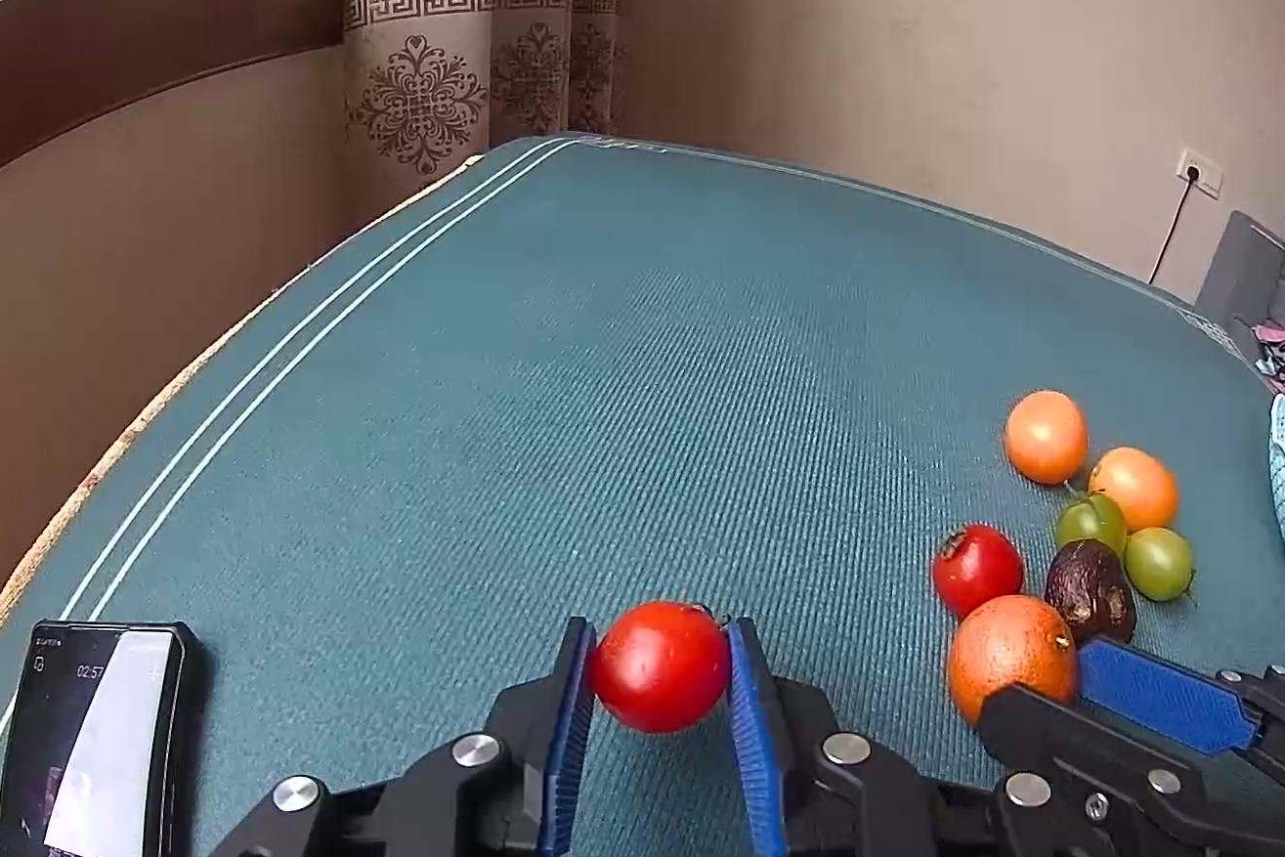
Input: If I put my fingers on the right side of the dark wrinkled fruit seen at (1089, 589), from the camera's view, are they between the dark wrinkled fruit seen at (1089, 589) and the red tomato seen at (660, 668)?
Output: no
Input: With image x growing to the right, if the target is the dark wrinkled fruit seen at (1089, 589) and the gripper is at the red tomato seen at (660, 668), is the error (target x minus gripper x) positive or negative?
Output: positive
